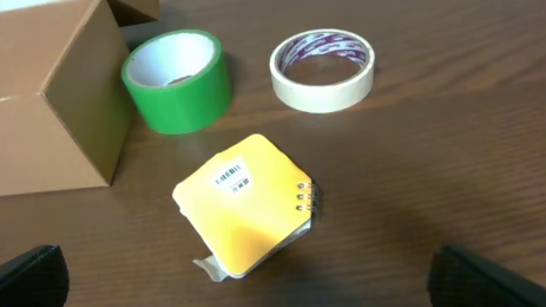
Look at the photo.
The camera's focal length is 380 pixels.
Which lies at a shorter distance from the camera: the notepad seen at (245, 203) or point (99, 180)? The notepad seen at (245, 203) is closest.
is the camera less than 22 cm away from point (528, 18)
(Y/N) N
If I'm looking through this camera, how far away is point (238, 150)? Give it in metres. Roughly 0.278 m from the viewpoint.
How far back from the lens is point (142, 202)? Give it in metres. Its depth is about 0.286 m.
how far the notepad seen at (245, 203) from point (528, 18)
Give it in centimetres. 32.8 cm or so.
